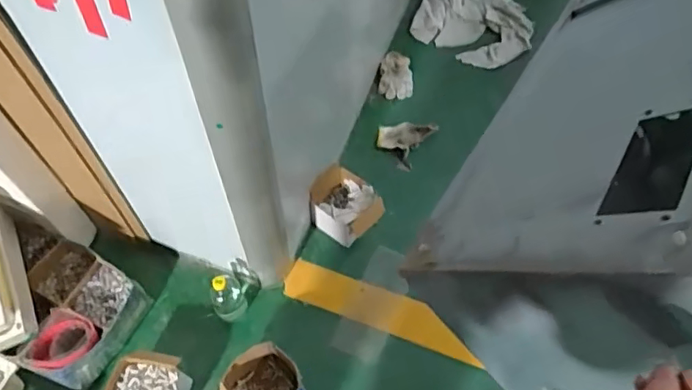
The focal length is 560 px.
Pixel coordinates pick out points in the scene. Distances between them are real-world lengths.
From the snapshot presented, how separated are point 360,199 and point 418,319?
33.3 centimetres

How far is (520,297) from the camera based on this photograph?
49.1cm

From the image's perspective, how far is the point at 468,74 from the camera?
1.831 meters

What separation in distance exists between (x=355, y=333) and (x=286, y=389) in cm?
20.6

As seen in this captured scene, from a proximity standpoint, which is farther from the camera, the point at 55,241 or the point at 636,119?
the point at 55,241

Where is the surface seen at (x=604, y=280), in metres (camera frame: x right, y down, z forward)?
(0.189, 0.062, 0.407)

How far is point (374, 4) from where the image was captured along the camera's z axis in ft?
6.191

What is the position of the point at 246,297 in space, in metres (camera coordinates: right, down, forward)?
(-0.247, 0.254, 1.386)

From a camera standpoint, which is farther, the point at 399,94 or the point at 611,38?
the point at 399,94

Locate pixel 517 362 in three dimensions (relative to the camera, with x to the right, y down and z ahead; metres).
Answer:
(0.179, 0.175, 0.585)

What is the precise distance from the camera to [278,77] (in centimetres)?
88.1

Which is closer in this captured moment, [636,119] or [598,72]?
[636,119]

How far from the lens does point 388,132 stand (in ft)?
5.431

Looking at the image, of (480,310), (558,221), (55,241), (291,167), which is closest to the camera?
(558,221)

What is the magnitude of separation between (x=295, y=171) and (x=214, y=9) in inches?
36.84

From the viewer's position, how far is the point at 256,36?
728mm

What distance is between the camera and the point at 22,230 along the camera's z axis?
4.396 ft

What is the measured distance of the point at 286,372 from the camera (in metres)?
1.264

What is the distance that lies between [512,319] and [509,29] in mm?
1601

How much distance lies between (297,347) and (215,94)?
703 millimetres

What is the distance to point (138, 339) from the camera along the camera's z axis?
52.36 inches

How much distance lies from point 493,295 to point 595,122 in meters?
0.214

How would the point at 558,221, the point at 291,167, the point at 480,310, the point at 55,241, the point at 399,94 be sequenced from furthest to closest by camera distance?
1. the point at 399,94
2. the point at 291,167
3. the point at 55,241
4. the point at 480,310
5. the point at 558,221
